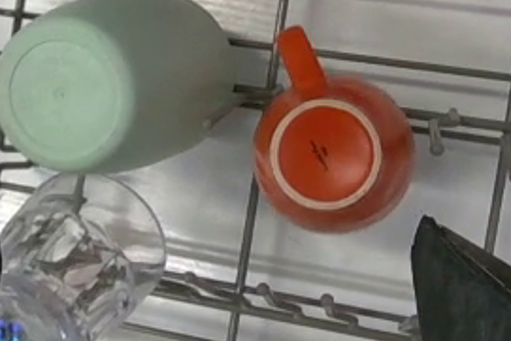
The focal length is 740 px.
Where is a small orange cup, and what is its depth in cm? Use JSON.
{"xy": [332, 138], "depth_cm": 25.0}
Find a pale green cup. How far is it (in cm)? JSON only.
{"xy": [114, 81], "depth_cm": 24.2}
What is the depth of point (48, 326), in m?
0.247
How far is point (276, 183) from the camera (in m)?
0.259
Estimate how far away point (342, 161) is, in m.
0.250
